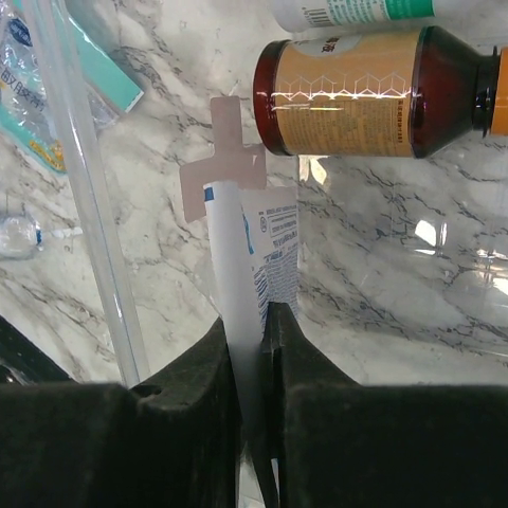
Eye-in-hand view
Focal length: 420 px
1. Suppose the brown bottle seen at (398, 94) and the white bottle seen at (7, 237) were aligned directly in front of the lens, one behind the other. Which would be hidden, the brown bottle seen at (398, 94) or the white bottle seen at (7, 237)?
the white bottle
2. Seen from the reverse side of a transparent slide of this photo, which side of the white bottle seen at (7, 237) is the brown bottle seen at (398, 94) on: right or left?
left
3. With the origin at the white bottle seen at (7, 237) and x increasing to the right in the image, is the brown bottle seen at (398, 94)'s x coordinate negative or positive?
positive
